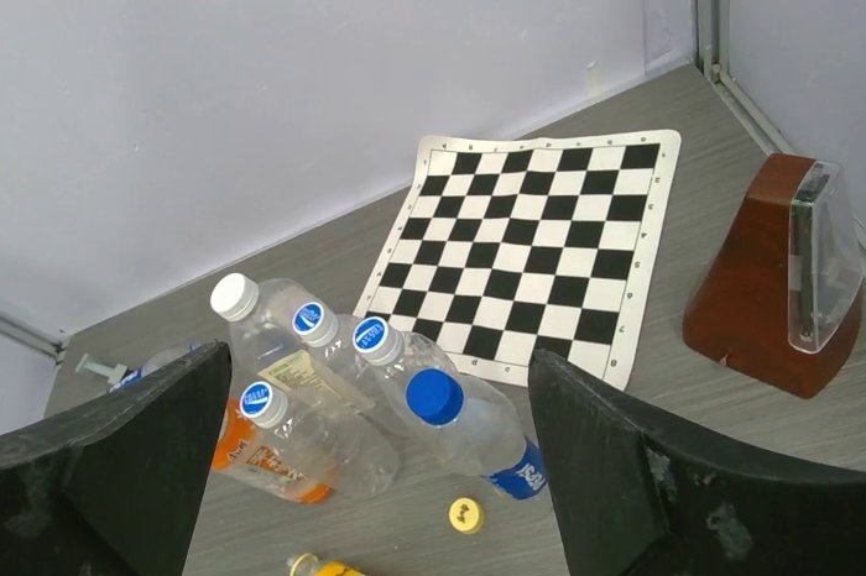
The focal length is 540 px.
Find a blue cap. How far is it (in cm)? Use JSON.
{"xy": [432, 392], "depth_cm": 30.9}
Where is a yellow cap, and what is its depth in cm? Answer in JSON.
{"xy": [465, 512], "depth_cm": 48.7}
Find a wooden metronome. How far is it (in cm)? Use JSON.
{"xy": [771, 321], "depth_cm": 38.1}
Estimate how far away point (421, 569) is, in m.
0.489
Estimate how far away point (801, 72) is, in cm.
48.0
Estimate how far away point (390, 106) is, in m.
0.696
